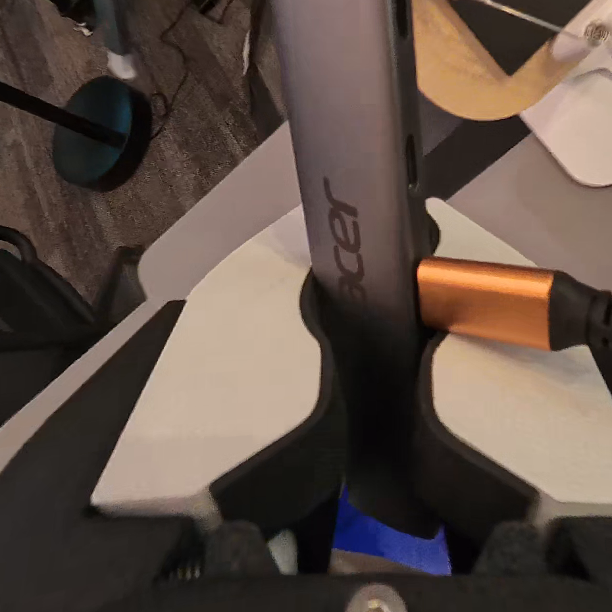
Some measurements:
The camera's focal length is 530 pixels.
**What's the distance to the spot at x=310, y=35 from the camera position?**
71 mm

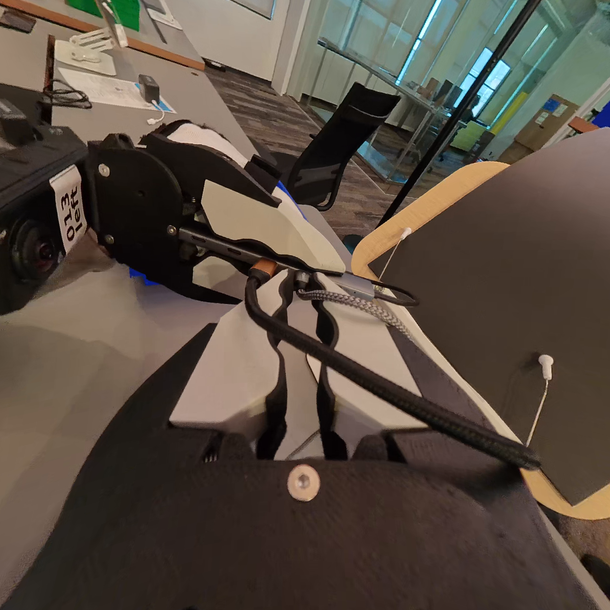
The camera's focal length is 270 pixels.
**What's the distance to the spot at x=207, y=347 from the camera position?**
84 mm

